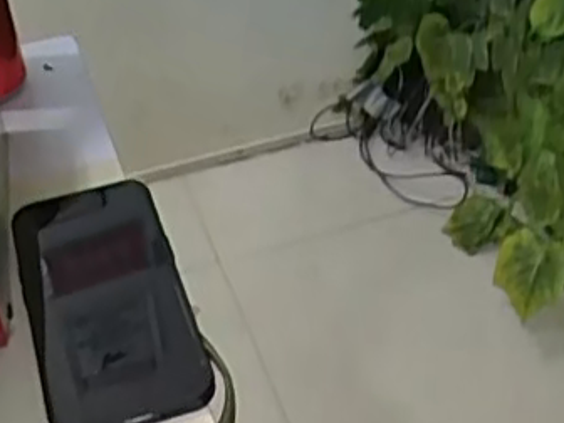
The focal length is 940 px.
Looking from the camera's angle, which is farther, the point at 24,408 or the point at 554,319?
the point at 554,319

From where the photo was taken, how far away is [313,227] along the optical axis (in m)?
1.541

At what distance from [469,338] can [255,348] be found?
0.994ft

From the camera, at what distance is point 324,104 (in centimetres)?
173.7

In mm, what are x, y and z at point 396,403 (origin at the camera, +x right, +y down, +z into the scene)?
(158, 264, 1301)

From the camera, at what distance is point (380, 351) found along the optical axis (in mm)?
1351

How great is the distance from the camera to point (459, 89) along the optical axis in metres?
1.451

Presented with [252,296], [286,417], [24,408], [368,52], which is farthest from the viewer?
[368,52]

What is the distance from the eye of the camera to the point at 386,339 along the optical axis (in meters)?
1.367

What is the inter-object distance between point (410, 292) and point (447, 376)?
0.489 feet

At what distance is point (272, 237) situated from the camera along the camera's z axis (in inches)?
60.04

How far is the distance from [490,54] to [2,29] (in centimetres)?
92.8

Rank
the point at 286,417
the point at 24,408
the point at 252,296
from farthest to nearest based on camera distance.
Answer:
the point at 252,296, the point at 286,417, the point at 24,408

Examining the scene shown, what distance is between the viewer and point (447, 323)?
54.01 inches

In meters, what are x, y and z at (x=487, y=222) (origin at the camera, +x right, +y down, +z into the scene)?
(0.325, 0.017, 1.495)

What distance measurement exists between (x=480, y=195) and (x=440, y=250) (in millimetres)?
127

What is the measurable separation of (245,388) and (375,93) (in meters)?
0.641

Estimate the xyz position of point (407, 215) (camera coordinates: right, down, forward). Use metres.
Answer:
(0.207, 0.007, 1.565)

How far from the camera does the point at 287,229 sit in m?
1.543

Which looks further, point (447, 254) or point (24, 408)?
point (447, 254)

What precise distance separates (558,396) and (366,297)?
12.03 inches

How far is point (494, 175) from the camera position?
1.534 meters

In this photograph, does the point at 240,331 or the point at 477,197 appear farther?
the point at 477,197
